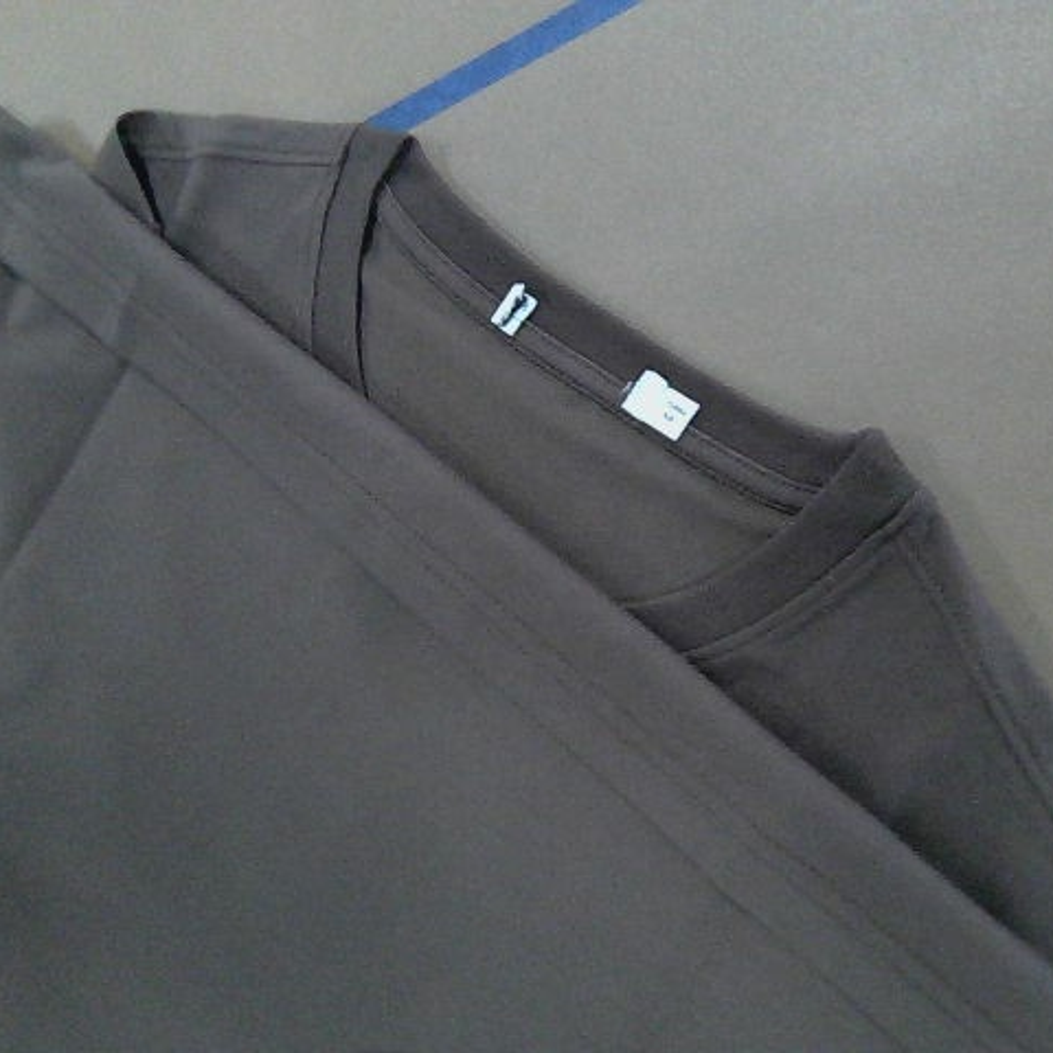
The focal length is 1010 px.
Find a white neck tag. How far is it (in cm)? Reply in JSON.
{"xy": [654, 400], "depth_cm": 28.5}
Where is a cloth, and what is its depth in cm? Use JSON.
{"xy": [400, 700], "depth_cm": 30.7}
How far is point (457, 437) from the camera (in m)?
0.304
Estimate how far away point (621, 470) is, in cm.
28.8
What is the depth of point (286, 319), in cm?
32.5
